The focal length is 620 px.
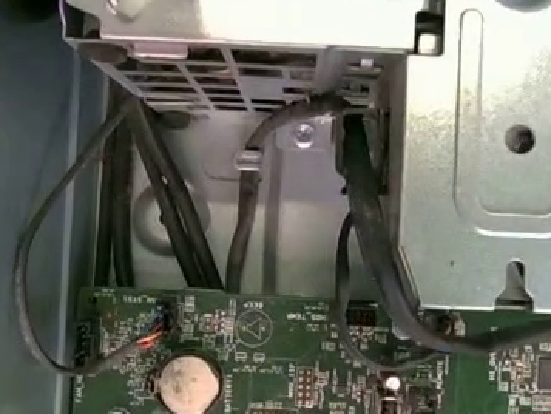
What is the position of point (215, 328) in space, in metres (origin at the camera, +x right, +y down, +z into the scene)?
(-0.020, 0.041, 0.208)

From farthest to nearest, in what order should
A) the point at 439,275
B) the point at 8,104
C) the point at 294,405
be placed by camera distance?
the point at 294,405, the point at 8,104, the point at 439,275

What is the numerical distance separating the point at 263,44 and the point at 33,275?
0.329ft

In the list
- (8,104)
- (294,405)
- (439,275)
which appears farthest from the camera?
(294,405)

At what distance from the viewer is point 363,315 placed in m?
0.203

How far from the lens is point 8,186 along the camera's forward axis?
16.2 cm

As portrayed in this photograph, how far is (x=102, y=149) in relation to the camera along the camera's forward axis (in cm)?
22.5

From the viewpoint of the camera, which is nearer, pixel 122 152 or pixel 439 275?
pixel 439 275

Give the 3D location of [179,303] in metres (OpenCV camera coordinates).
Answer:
(-0.032, 0.033, 0.208)

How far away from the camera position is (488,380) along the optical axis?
0.670ft

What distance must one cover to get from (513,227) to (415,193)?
2.1cm

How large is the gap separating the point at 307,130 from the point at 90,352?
0.106 meters

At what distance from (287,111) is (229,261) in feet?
0.191

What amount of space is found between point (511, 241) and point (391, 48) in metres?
0.047

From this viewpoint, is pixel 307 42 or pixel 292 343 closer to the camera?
pixel 307 42

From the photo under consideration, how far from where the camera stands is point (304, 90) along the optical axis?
17.4cm

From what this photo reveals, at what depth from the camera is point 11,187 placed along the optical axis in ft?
0.536

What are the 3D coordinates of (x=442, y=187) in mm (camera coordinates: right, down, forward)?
(34, -4, 125)

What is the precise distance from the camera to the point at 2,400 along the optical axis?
0.165m

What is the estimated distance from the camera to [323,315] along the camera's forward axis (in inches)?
8.13

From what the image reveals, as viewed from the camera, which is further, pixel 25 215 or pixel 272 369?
pixel 272 369

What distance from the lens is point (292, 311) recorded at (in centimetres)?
20.7

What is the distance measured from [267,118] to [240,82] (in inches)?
1.63
